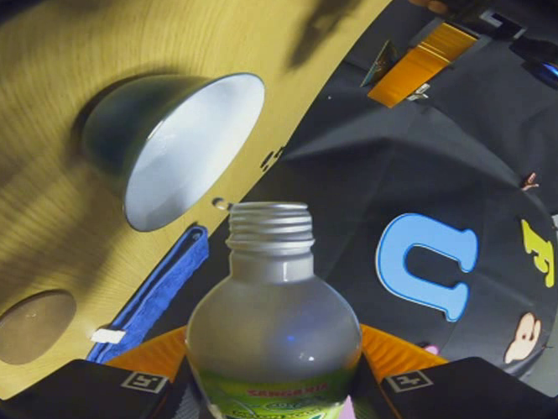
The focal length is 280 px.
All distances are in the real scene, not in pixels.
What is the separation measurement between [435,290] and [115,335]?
0.619 meters

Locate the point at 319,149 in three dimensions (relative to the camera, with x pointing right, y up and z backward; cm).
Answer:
(9.7, 16.6, -62.6)

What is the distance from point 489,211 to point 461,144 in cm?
20.3

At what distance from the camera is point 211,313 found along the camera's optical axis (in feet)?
0.243

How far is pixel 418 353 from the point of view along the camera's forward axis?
3.05 inches

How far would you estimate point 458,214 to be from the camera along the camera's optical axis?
0.535 meters

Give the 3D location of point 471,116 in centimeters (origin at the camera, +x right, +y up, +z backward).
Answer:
(50.6, 28.6, -52.6)

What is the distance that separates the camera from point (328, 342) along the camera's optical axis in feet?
0.221

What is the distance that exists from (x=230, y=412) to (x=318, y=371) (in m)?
0.041

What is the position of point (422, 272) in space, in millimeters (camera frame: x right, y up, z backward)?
(330, -160, -534)

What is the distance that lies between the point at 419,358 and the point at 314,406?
43 mm

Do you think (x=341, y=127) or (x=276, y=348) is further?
(x=341, y=127)

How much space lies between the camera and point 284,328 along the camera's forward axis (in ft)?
0.216

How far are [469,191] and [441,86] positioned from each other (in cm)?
32.5

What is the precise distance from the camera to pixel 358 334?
0.078 meters

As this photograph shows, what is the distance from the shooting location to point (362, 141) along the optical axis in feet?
1.982

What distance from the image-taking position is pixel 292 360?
0.203 feet

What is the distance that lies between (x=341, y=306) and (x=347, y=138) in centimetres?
60.0

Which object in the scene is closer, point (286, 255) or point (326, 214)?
point (286, 255)

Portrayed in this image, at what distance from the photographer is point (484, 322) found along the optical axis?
0.477 metres

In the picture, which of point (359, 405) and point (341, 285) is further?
point (341, 285)
